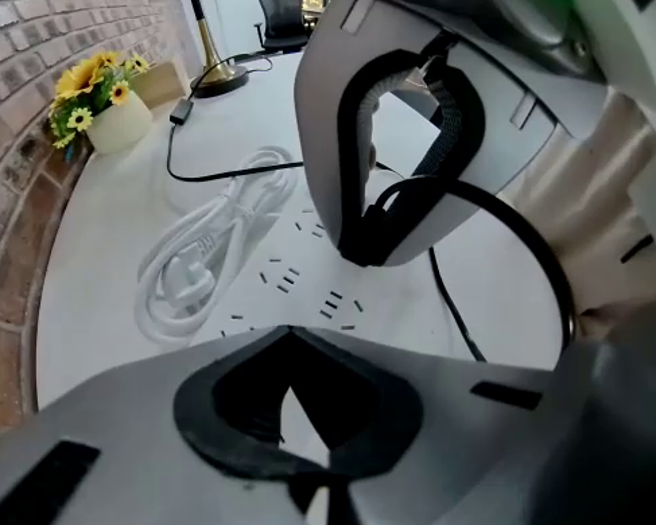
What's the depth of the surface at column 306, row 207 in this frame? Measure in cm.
13.9
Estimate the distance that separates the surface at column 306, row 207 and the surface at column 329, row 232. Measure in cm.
4.8
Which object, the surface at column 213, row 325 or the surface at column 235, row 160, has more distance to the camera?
surface at column 235, row 160
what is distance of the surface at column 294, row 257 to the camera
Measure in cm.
12.5
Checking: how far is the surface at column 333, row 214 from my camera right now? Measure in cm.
9.1
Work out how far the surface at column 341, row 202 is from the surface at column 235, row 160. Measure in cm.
18.1
